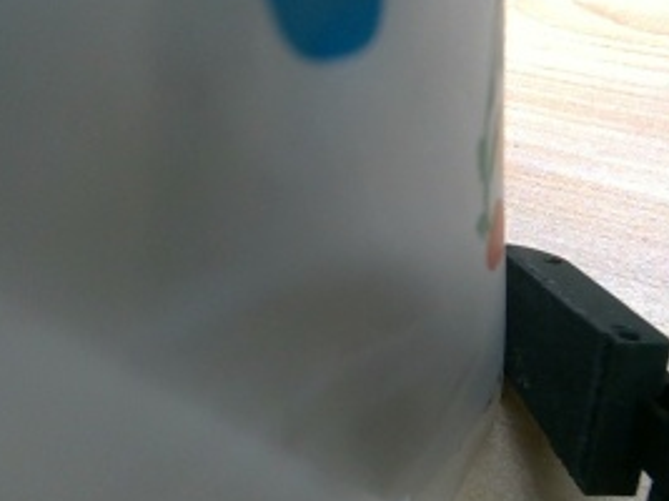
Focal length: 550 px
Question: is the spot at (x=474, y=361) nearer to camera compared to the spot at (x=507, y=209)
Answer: Yes

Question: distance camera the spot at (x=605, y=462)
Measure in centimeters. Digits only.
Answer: 6.7

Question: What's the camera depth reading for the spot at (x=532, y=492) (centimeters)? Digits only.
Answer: 9.7

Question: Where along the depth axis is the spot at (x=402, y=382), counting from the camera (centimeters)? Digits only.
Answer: 7.8

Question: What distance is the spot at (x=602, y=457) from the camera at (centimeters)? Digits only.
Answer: 6.7

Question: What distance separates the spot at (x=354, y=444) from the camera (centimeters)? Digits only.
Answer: 7.6

